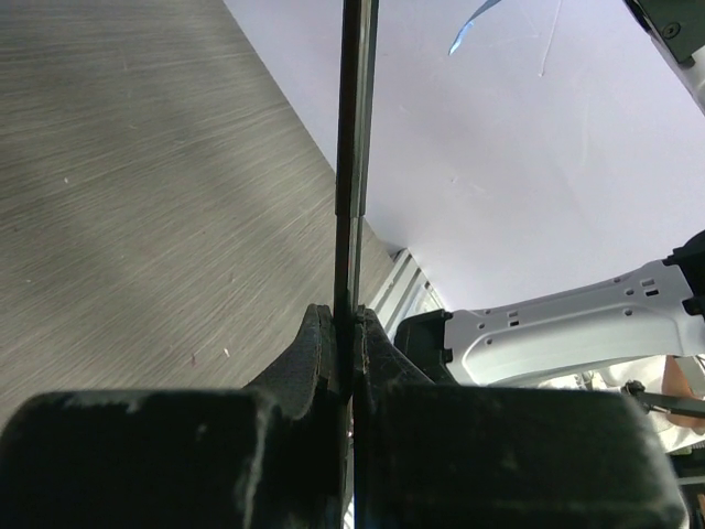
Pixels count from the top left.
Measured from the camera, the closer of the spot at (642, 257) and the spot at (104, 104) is the spot at (104, 104).
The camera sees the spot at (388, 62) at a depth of 0.605m.
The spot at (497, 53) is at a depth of 0.556m.
